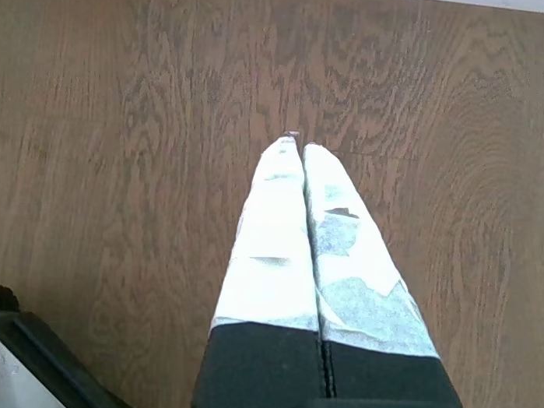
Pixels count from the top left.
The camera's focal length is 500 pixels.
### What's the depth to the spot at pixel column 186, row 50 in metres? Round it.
Close to 0.68 m.

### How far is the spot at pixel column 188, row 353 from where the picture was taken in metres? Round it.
Estimated at 0.66 m.

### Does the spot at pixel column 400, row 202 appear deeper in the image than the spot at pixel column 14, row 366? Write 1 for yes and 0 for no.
1

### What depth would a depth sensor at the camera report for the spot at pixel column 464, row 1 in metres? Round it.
Depth: 0.68 m.

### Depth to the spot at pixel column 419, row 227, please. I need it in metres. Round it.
Close to 0.67 m.

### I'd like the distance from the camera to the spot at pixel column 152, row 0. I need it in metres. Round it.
0.68 m, roughly.

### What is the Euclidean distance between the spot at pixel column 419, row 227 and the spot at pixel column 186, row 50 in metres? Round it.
It comes to 0.40 m.

